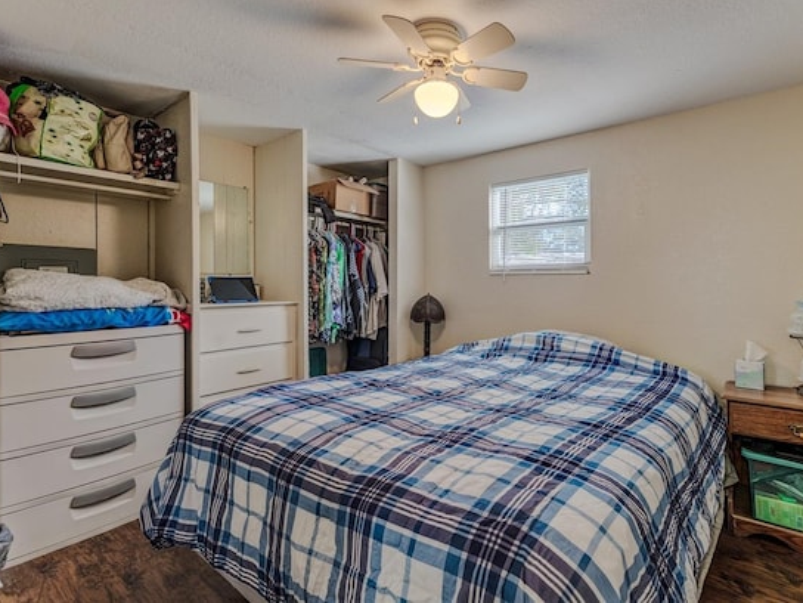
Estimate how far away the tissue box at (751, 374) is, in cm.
230.7
